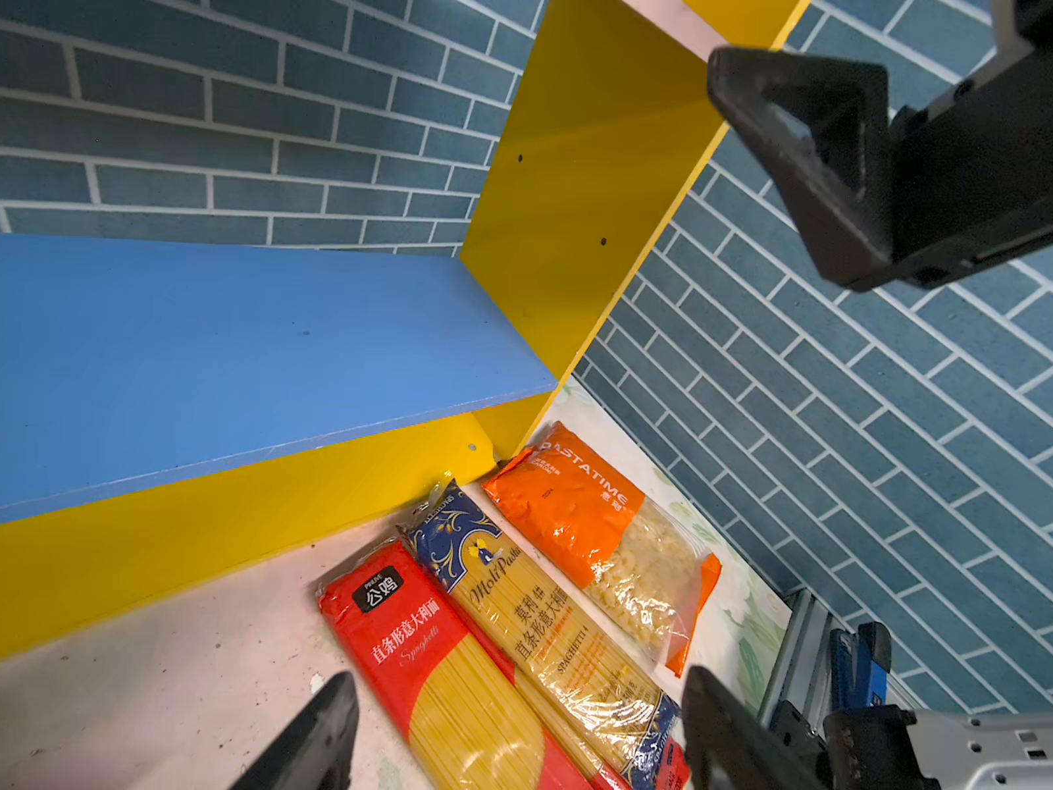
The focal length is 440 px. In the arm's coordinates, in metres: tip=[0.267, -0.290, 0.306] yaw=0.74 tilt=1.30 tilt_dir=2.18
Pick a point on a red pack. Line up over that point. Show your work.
Red pack: at (442, 657)
Going straight down, the gripper lands: below the image
Error right in the image ~ 0.062 m
Error up in the image ~ 0.105 m
Image right, in the arm's axes = (cos(yaw), sin(yaw)) = (cos(0.74), sin(0.74)) = (0.738, 0.674)
Image up, in the arm's axes = (-sin(yaw), cos(yaw)) = (-0.674, 0.738)
Move = error right * image right + error up * image up = 0.062 * (0.738, 0.674) + 0.105 * (-0.674, 0.738) = (-0.025, 0.119) m
Target = tip + move = (0.267, -0.290) + (-0.025, 0.119) = (0.242, -0.171) m
Distance to move = sqrt((-0.025)**2 + 0.119**2) = 0.122 m
Lined up to begin with (within 0.02 m)? 0.122 >= 0.02, so no
